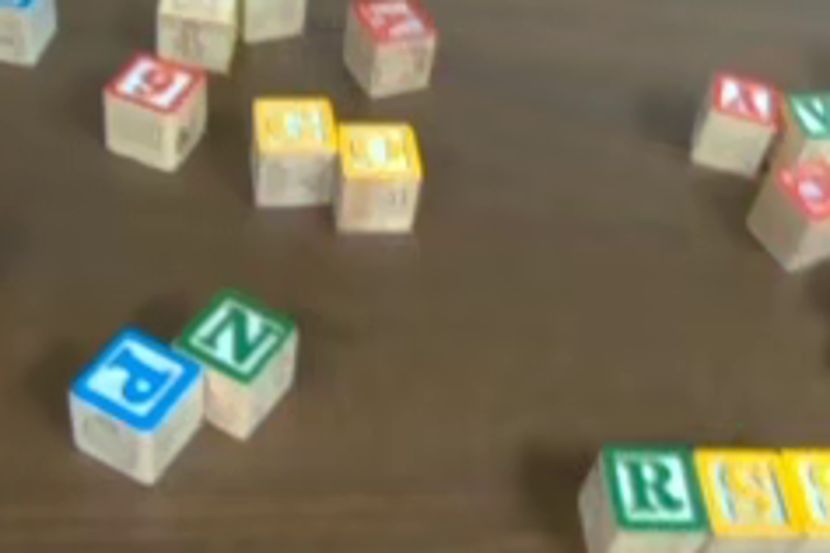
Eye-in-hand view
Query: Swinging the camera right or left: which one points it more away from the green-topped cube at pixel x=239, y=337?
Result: right
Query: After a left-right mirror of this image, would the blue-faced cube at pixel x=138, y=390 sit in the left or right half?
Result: right
